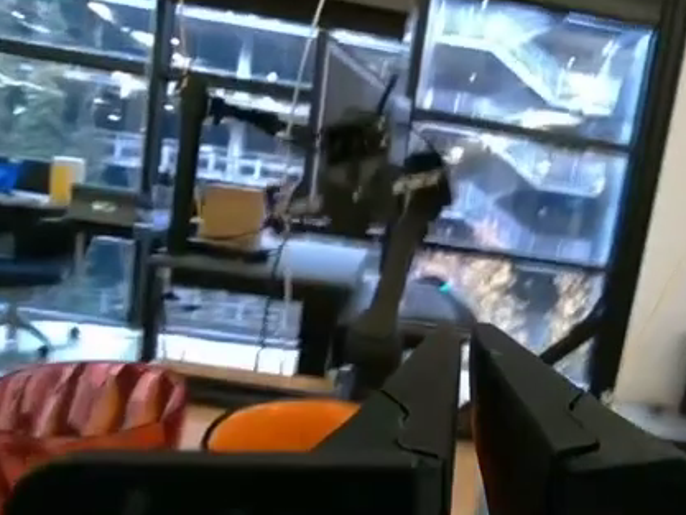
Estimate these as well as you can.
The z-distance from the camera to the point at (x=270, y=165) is 293 cm.
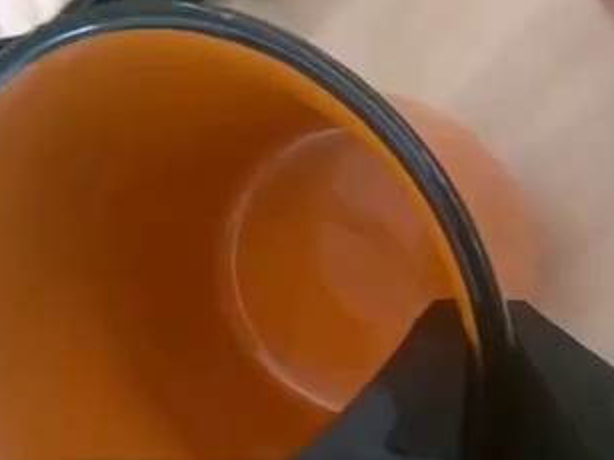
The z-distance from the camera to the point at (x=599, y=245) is 18 cm.
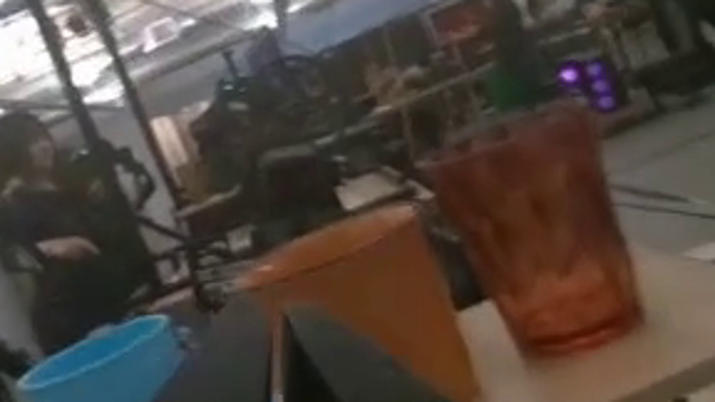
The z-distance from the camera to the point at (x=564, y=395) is 38 cm.
